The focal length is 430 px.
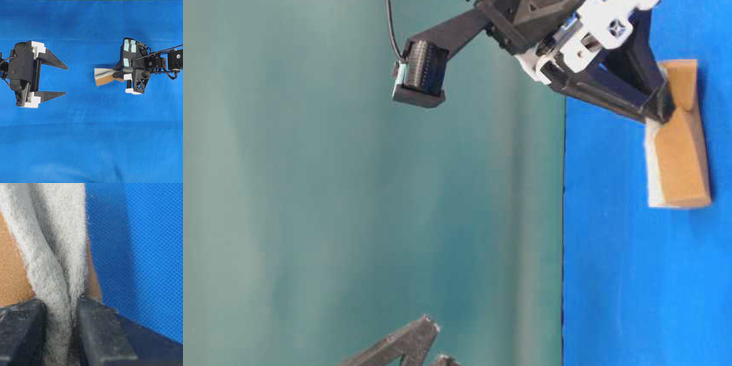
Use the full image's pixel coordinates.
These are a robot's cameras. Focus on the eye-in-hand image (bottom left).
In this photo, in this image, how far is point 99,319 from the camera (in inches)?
4.51

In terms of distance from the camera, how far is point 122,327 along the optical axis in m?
0.107

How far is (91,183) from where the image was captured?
0.684ft

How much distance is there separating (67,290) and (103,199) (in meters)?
0.067

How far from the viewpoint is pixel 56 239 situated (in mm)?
164

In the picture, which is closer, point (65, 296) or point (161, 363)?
point (161, 363)

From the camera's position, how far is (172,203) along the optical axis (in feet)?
0.702

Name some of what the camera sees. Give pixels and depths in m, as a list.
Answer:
- sponge [26,237]: 0.155 m

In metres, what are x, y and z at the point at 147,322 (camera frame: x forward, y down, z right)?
(0.199, 0.022, 0.026)

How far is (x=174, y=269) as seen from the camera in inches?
8.15

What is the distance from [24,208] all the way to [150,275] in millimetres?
75

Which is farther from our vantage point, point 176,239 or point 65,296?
point 176,239

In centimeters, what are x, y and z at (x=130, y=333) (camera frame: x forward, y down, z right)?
(10.2, 1.4, 0.9)

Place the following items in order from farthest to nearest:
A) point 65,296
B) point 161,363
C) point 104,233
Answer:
point 104,233, point 65,296, point 161,363

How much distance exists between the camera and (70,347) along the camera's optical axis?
0.156 metres

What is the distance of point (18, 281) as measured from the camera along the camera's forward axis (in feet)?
0.514

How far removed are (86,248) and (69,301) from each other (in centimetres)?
2.2

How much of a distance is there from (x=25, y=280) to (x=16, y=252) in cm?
1.1
